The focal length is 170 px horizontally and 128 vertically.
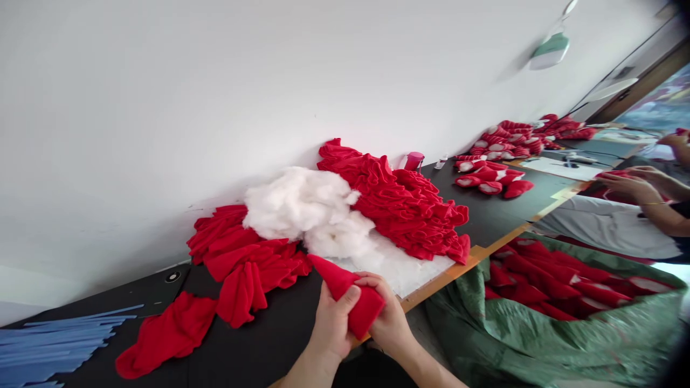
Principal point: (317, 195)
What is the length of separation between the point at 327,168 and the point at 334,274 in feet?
1.501

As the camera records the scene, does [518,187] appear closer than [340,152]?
No

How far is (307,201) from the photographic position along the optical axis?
518 millimetres

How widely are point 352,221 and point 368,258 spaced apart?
0.521 feet

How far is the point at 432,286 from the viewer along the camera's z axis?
0.488 m

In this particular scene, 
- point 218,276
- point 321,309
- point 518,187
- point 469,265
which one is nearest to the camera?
point 321,309

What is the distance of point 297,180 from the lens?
1.693 ft

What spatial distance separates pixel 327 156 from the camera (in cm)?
62.2

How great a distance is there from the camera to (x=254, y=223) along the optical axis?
51.8cm

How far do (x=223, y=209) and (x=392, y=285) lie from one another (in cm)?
64.7

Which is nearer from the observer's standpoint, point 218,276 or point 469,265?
point 218,276

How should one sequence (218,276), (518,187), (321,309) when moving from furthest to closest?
1. (518,187)
2. (218,276)
3. (321,309)

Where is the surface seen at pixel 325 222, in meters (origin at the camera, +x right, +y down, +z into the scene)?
(0.024, 0.111, 0.524)

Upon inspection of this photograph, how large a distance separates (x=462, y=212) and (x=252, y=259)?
0.673m

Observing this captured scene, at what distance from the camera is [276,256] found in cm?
48.9

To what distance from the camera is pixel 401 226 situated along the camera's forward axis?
544 millimetres

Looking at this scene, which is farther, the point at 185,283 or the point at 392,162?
the point at 392,162

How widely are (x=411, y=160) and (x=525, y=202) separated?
538mm

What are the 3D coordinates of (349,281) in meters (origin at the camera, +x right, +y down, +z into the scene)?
(0.053, 0.191, 0.282)

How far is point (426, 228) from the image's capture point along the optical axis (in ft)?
1.719

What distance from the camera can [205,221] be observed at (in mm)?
608

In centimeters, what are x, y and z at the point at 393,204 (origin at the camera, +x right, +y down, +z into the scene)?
(21.6, 3.4, 48.2)

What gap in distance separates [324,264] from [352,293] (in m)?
0.073
